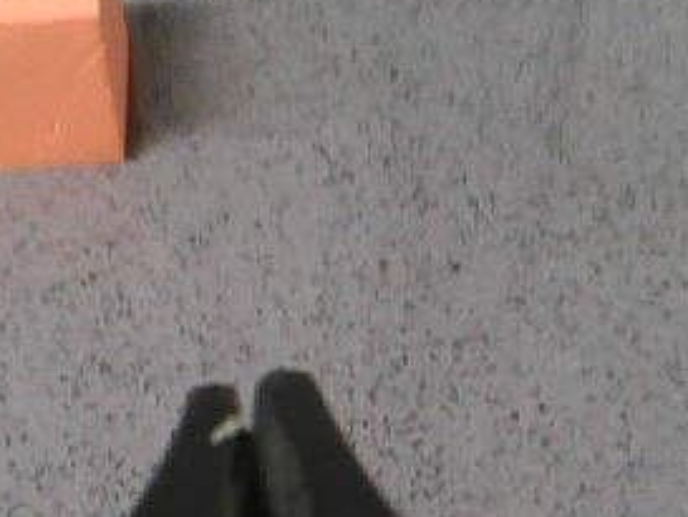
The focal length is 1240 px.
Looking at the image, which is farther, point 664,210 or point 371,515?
point 664,210

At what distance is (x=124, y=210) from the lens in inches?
14.64

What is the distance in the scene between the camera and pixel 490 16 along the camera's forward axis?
0.429 m

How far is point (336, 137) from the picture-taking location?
1.288 ft

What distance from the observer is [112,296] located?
35.2 cm

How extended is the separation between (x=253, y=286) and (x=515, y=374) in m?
0.076

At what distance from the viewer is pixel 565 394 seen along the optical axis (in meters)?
0.335

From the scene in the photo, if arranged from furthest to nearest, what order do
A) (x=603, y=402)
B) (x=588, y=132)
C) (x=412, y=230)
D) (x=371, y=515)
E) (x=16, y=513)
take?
(x=588, y=132), (x=412, y=230), (x=603, y=402), (x=16, y=513), (x=371, y=515)

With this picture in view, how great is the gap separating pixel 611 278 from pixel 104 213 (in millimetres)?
149

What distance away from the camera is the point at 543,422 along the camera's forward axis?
0.329 metres

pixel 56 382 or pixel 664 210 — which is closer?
pixel 56 382

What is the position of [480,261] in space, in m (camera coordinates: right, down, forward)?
(0.039, 0.000, 0.362)

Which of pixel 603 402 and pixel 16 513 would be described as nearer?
pixel 16 513

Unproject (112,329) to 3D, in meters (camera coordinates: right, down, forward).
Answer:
(-0.064, 0.020, 0.345)

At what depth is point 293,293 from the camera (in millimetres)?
353

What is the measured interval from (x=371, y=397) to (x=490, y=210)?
0.244 feet

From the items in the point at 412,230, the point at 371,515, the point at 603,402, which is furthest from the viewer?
the point at 412,230

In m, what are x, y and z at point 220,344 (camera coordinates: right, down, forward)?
(-0.034, 0.023, 0.343)

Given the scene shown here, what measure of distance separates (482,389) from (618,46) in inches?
5.74

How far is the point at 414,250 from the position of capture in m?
0.364

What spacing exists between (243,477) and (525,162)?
0.301 m

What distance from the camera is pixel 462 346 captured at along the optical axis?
343mm

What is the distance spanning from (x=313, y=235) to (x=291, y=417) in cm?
26.3
